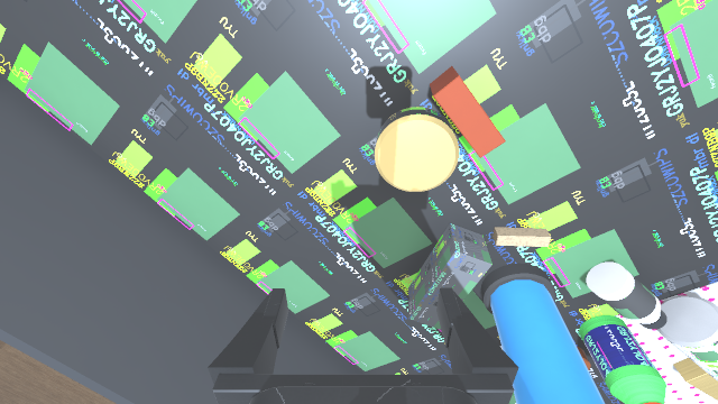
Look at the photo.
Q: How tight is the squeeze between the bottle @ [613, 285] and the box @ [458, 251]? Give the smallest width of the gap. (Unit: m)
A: 0.14
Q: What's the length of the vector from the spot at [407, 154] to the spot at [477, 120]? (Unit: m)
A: 0.07
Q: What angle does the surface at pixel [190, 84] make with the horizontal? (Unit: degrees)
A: 0
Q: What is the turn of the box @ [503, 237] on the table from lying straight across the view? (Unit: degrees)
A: 3
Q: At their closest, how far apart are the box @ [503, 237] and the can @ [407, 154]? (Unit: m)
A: 0.10
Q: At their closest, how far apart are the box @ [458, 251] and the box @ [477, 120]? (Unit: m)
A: 0.11
